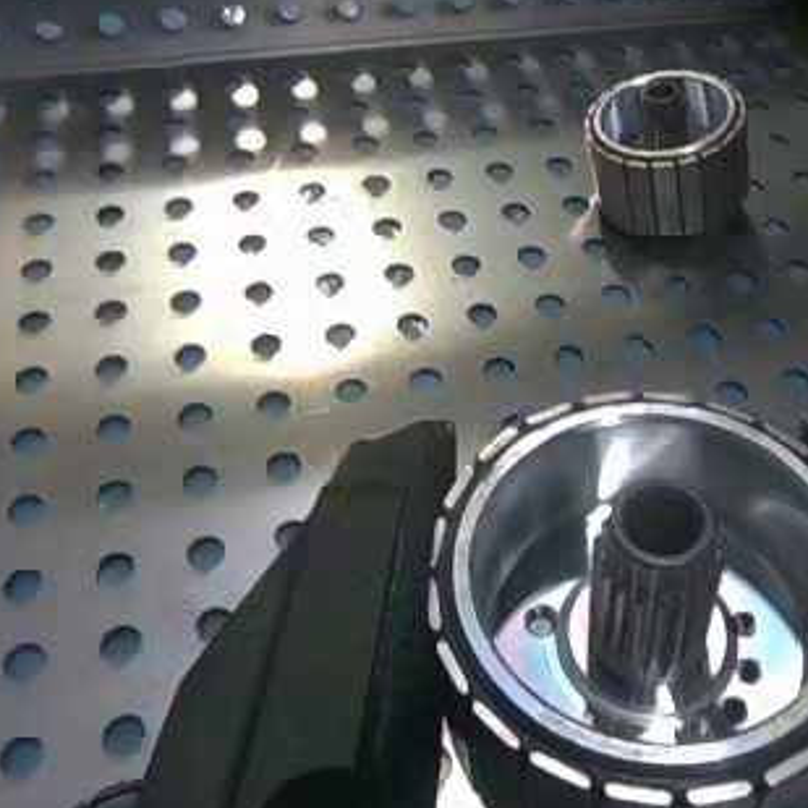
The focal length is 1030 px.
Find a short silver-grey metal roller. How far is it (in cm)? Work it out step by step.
Location: (665, 132)
Endpoints: (664, 71), (671, 233)
Apparent size = √((671 − 664)² + (233 − 71)²) = 162 px
True size ≈ 3.6 cm
Distance from the camera = focal length × true size ÷ apparent size = 1030 × 3.6 ÷ 162 = 22.9 cm
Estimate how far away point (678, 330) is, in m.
0.211
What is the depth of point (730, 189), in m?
0.222
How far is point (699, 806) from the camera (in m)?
0.071
